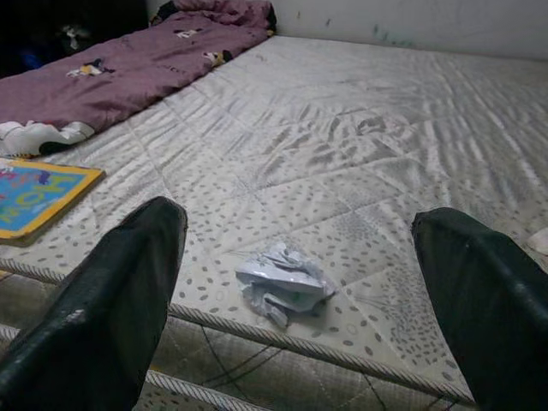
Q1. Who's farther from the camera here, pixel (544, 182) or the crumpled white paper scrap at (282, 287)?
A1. Pixel (544, 182) lies farther out.

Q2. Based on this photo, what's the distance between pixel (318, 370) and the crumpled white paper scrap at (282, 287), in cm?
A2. I'd say 7.5 cm.

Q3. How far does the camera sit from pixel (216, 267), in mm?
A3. I'd say 375 mm.

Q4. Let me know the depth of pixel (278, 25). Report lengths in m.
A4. Depth: 1.412 m.

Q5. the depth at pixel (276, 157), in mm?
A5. 584 mm, roughly.

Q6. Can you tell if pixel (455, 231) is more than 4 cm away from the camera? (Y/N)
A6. Y

